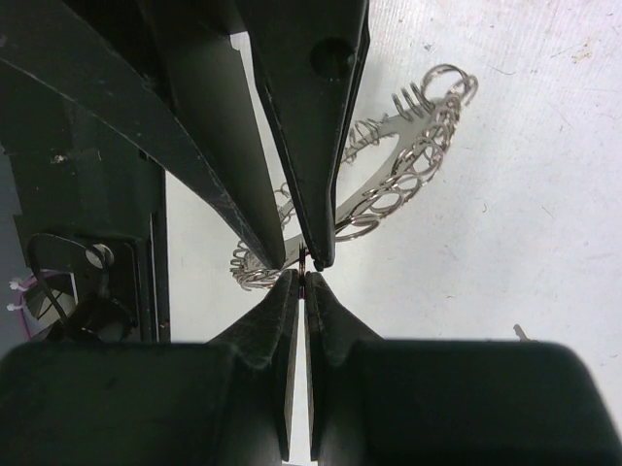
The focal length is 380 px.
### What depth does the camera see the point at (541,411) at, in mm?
30 mm

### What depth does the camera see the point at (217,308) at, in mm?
441 mm

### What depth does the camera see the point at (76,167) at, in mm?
370 mm

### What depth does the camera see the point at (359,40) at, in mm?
66 mm

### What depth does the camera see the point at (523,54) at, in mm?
315 mm

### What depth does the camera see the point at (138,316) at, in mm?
441 mm

